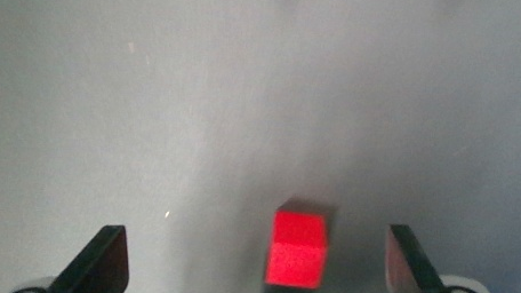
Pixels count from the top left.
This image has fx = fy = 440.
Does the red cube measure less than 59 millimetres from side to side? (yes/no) Yes.
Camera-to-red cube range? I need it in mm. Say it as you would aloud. Two hundred eighty-one millimetres.
